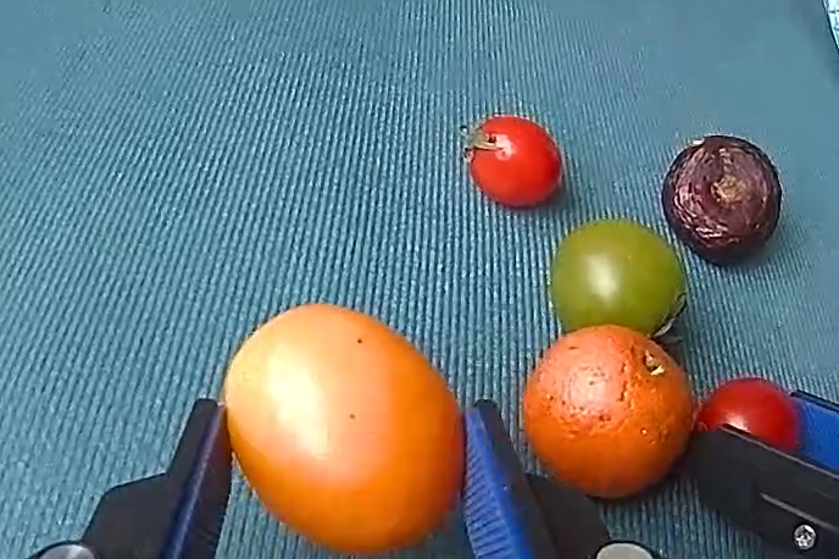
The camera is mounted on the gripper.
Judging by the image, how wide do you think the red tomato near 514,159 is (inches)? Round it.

1

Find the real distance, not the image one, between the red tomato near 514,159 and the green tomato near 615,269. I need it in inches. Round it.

2

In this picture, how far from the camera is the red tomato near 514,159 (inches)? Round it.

8

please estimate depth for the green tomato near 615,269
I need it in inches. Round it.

7

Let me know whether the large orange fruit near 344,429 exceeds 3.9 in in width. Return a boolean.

False

